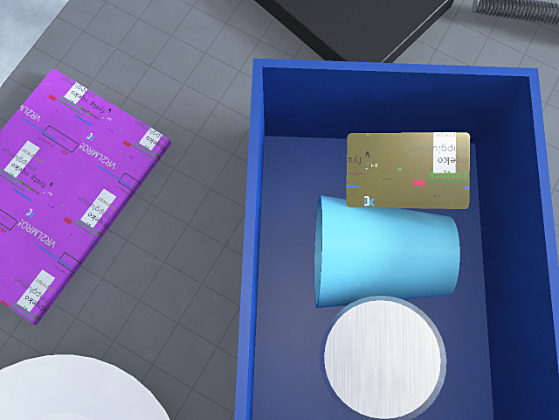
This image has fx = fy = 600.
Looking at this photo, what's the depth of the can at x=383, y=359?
Somewhere near 0.400 m.
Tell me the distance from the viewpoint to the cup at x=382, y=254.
It's roughly 0.419 m from the lens.
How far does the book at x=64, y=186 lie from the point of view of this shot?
Maybe 0.506 m.
